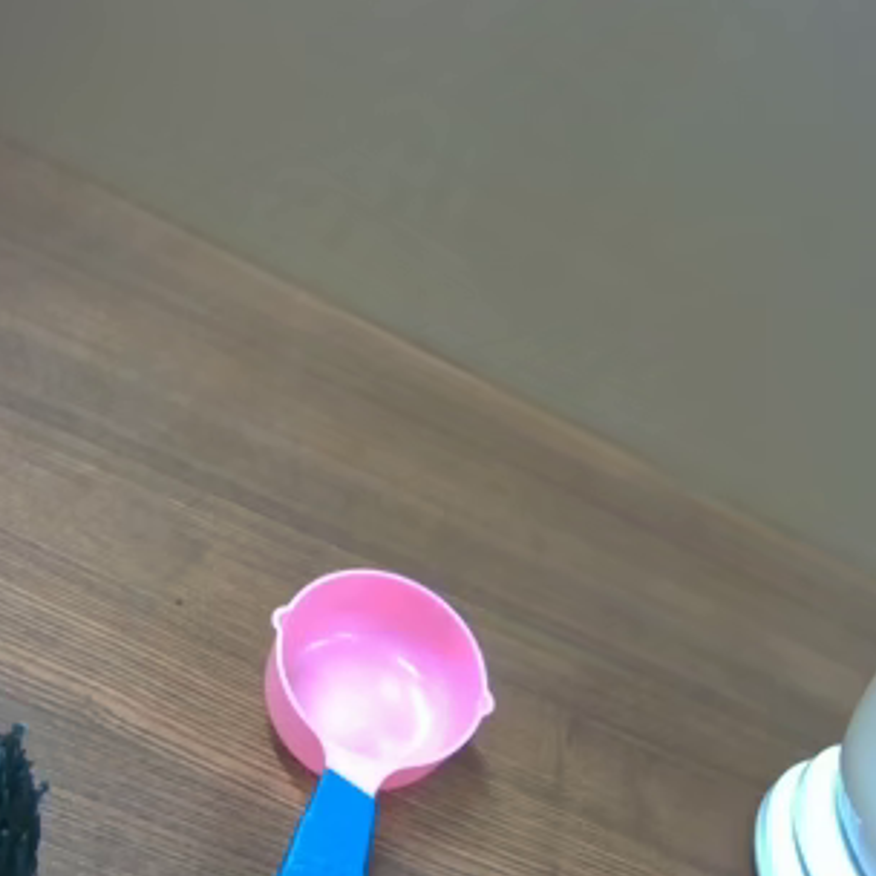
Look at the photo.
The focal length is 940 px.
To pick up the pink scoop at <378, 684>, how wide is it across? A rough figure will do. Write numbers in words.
three inches

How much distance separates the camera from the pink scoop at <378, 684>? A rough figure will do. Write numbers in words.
thirteen inches

